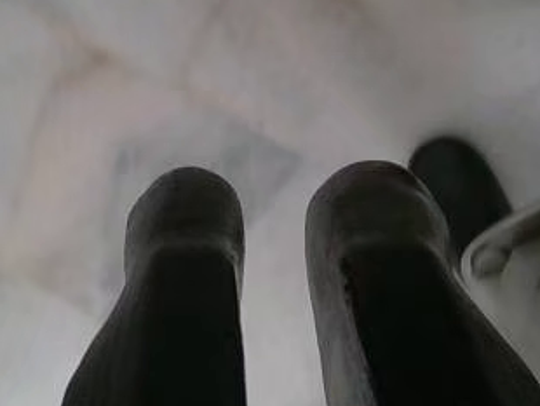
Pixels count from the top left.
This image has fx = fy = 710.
the spot at [213, 96] range from camera: 0.618 m
the spot at [354, 131] range from camera: 0.606 m
range to the spot at [276, 187]: 0.626 m
